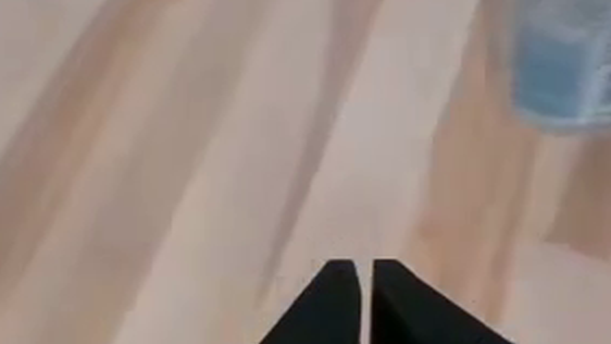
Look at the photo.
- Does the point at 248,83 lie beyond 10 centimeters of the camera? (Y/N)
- Y
